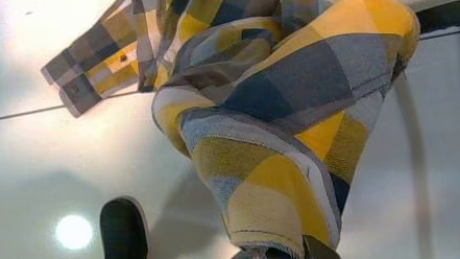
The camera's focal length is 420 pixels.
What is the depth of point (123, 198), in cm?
66.5
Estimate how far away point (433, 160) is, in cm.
64.6
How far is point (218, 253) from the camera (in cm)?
67.5
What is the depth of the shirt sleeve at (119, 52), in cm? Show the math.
Real size ≈ 19.0 cm
Endpoints: (68, 107), (155, 15)
Size in the image = √((155 − 68)² + (107 − 15)²) = 127 px
Depth = focal length × real size ÷ size in the image = 420 × 19.0 ÷ 127 = 62.8 cm
